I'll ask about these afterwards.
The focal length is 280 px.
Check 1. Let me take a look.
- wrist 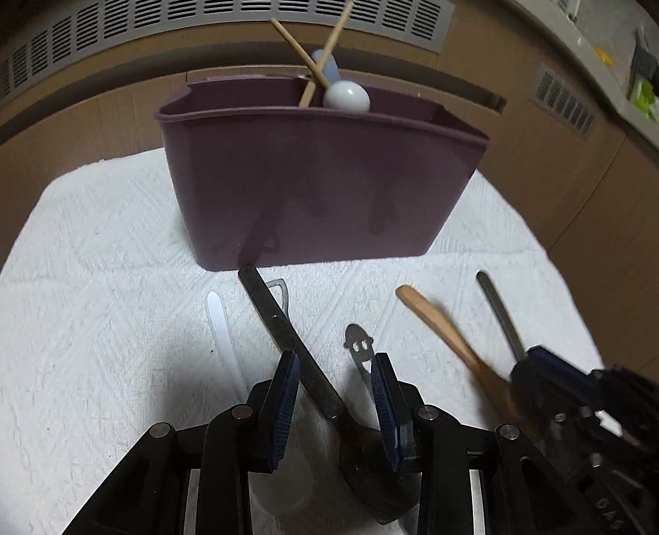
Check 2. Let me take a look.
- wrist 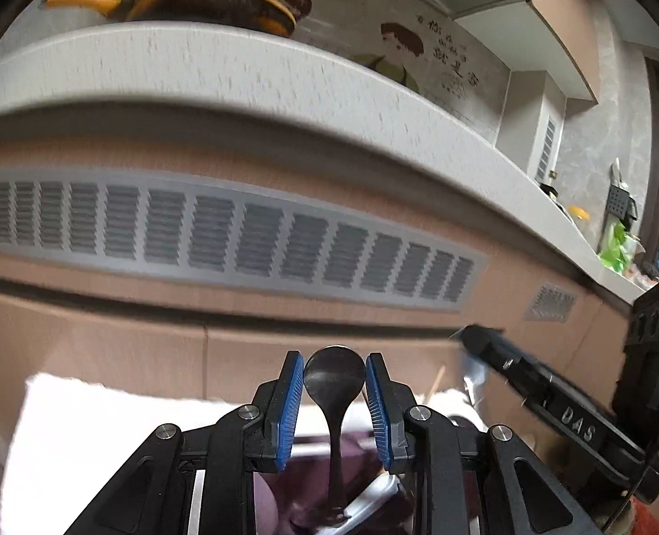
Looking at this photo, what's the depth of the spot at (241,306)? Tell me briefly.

Around 0.226 meters.

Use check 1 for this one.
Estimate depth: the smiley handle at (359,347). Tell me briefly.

0.155 meters.

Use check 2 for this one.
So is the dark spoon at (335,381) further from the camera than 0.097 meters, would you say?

Yep

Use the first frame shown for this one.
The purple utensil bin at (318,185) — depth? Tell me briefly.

Looks like 0.141 meters.

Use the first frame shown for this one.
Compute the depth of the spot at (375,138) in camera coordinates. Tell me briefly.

0.124 meters.

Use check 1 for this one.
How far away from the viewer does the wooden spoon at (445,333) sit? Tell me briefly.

Somewhere near 0.164 meters.

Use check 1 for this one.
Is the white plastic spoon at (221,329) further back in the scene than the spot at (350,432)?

Yep

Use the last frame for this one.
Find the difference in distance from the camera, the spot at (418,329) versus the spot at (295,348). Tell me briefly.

Just about 0.064 meters.

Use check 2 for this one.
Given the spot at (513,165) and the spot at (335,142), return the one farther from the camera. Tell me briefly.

The spot at (513,165), it's more distant.

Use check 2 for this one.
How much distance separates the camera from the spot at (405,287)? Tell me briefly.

Looks like 0.276 meters.

